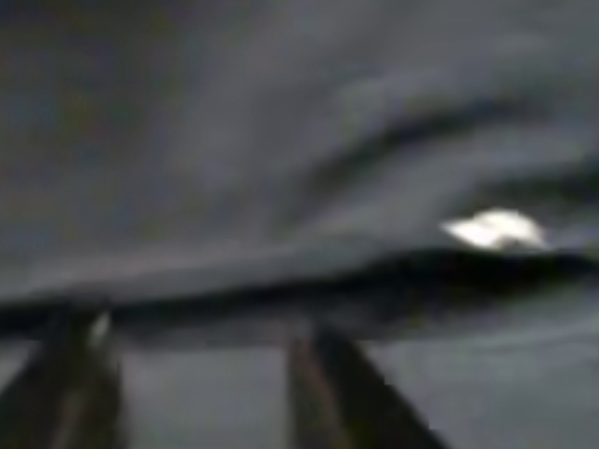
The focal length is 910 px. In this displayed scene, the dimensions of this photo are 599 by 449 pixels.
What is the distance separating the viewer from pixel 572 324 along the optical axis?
16.9 centimetres

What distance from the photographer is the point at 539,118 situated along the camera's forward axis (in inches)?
6.34

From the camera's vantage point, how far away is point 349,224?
0.566ft

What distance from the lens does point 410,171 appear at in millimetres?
168

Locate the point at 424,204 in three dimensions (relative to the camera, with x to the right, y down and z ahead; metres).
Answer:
(0.022, -0.004, 0.168)

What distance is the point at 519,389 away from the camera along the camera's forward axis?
0.178 meters

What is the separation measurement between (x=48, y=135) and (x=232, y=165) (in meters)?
0.041

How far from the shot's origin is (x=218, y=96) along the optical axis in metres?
0.175

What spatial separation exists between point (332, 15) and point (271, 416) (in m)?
0.084

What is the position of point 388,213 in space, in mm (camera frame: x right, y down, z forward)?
(16, -2, 170)

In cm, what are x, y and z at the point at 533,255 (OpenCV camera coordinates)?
(4.2, 0.5, 16.9)

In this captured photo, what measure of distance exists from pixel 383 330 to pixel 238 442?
45 millimetres

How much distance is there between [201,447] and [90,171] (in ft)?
0.215

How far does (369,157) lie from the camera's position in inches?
6.66

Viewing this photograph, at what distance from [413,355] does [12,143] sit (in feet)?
0.308

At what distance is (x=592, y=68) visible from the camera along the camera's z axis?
15.7 centimetres

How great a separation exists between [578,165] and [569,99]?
0.45 inches

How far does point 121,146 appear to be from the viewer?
0.183 m
